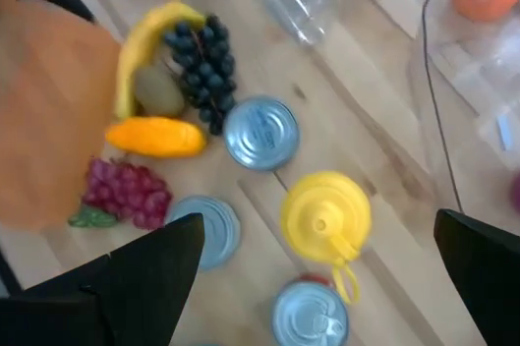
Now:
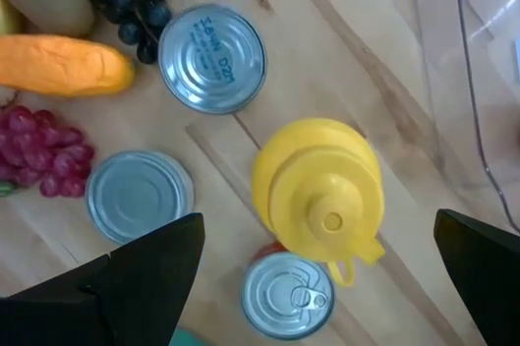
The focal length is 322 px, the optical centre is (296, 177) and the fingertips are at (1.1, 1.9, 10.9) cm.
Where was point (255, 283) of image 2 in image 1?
[283, 310]
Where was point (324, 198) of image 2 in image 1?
[318, 214]
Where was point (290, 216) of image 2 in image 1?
[297, 225]
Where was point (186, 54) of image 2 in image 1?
[242, 129]
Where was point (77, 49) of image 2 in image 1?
[171, 125]
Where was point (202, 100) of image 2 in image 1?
[252, 161]
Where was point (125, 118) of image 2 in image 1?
[196, 173]
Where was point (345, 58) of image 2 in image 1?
[360, 132]
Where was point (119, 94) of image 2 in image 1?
[193, 156]
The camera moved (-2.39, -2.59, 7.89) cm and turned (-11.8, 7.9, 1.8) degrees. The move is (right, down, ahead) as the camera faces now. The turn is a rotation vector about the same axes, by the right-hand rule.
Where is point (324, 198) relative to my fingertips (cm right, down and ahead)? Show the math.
Same point in image 1: (318, 214)
Lens distortion: small
With the camera's turn undone = (318, 214) rotated by (11.8, -7.9, -1.8) degrees = (273, 147)
Shift in x = 273 − 324 = -51 px
Pixels from centre = 273 − 296 = -23 px
Depth = (focal length × move right − pixels from centre × move ahead) / shift = (322 × (-2.39) − (-23) × 7.89) / (-51) = (-769.58 − (-181.47)) / (-51) = -588.11 / (-51) = 11.5 cm
Right of the camera = (x − centre x) × depth / focal length = (324 − 296) × 11.5 / 322 = 1.0 cm
Down from the camera = (y − centre y) × depth / focal length = (198 − 177) × 11.5 / 322 = 0.8 cm
Offset = (right, down, depth) − fingertips = (1.0, 0.8, 11.5) − (1.1, 1.9, 10.9) = (-0.1, -1.1, 0.6) cm
Is that point where the fingertips would close? maybe
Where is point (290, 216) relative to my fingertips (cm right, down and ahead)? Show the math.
Same point in image 1: (297, 225)
Lens distortion: small
With the camera's turn undone = (297, 225) rotated by (11.8, -7.9, -1.8) degrees = (253, 159)
Shift in y = 159 − 216 = -57 px
Pixels from centre = 159 − 177 = -18 px
Depth = (focal length × move down − pixels from centre × move ahead) / shift = (322 × (-2.59) − (-18) × 7.89) / (-57) = (-833.98 − (-142.02)) / (-57) = -691.96 / (-57) = 12.1 cm
Right of the camera = (x − centre x) × depth / focal length = (290 − 296) × 12.1 / 322 = -0.2 cm
Down from the camera = (y − centre y) × depth / focal length = (216 − 177) × 12.1 / 322 = 1.5 cm
Offset = (right, down, depth) − fingertips = (-0.2, 1.5, 12.1) − (1.1, 1.9, 10.9) = (-1.3, -0.4, 1.2) cm
Is that point where the fingertips would close? maybe
